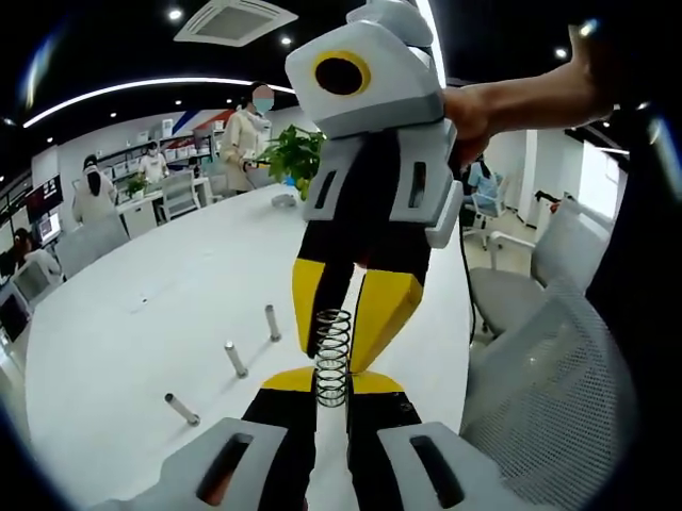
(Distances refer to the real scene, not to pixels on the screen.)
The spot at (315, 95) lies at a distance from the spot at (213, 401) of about 308 mm.
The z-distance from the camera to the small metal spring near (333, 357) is 104 mm.
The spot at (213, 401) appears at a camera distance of 204 mm.
